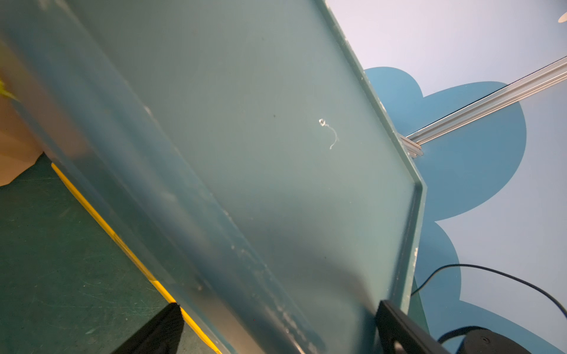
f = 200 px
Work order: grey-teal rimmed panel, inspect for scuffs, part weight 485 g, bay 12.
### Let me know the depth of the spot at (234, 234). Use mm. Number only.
63

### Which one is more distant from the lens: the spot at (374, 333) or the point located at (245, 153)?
spot at (374, 333)

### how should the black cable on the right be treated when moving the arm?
Keep clear, don't snag it.

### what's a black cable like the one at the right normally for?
It normally carries power or signals between pieces of equipment.

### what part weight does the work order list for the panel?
The work order lists a part weight of 485 g.

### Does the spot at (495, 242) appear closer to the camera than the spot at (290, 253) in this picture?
no

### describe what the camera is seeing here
A tilted close-up of a scuffed grey-teal panel with a raised rim, with dark gripper tips at the bottom edge, a green surface with a yellow strip at left, and a pale wall with blue cloud-like shapes at right.

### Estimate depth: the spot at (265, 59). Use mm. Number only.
92

